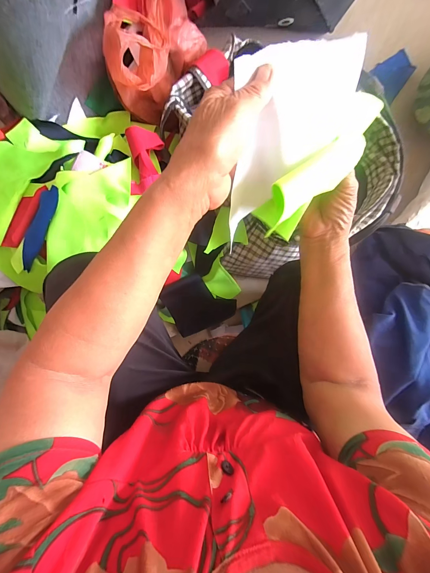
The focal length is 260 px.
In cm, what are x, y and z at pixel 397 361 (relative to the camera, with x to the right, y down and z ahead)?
(35.3, 15.0, 52.5)

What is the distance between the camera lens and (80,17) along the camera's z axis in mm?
503

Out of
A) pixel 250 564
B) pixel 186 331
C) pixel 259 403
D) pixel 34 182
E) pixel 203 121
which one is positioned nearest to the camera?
pixel 250 564

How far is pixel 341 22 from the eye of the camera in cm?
68.6

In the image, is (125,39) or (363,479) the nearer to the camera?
(363,479)

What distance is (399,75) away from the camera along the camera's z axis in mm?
704

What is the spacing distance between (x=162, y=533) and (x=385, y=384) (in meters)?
0.52

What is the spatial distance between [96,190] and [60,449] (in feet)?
1.33

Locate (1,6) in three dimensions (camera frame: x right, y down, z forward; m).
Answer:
(-0.242, -0.311, 0.300)

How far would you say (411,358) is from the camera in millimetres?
518

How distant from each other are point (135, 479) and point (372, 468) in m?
0.20

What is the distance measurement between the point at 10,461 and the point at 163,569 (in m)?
0.12

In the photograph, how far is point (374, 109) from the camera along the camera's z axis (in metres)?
0.29

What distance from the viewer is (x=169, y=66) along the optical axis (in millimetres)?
570

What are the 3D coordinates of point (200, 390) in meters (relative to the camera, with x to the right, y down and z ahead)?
(-0.023, 0.150, 0.359)

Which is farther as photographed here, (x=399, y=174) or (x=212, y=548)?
(x=399, y=174)

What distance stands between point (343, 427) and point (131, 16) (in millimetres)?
734

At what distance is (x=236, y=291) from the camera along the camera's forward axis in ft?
2.33

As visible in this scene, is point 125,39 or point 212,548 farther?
point 125,39

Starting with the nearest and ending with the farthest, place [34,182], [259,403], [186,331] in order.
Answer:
[259,403], [34,182], [186,331]

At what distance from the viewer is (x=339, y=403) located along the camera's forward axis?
29.2 cm

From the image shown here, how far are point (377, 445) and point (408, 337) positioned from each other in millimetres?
376

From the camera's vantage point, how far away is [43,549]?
0.391 feet
